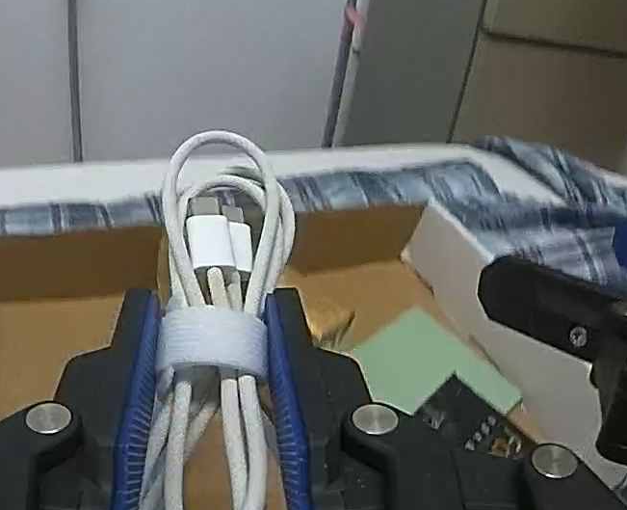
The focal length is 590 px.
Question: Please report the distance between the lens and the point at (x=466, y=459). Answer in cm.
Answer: 8.2 centimeters.

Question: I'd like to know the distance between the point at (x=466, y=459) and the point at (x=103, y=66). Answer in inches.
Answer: 52.4 inches.

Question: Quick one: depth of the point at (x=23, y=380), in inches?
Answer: 8.4 inches.

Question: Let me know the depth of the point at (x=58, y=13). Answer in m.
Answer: 1.119 meters.

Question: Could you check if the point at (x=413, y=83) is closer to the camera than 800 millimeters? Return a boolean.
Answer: False

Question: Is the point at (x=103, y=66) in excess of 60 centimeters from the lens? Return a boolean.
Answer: True

